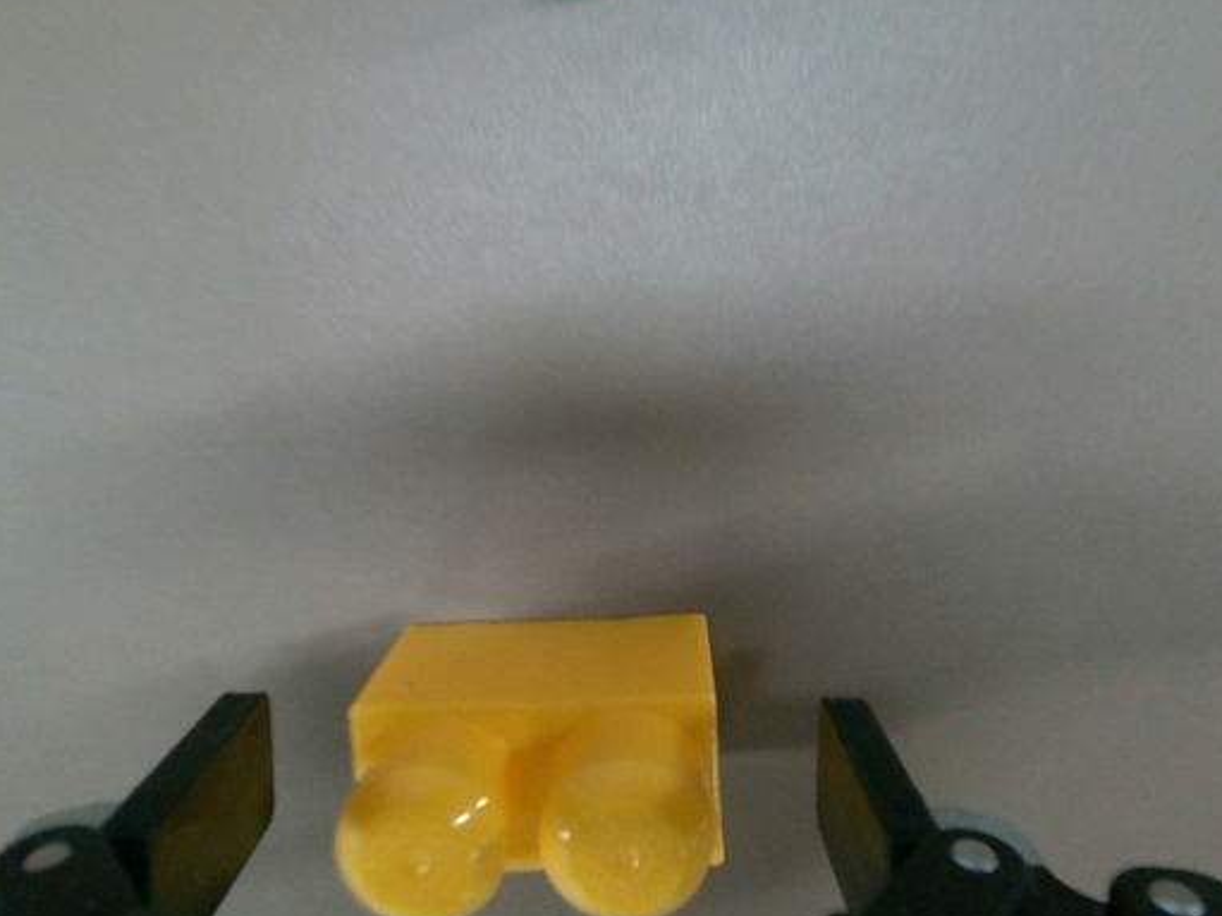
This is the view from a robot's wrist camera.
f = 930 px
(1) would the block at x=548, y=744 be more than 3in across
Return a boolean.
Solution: False
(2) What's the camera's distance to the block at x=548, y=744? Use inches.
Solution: 6.0in
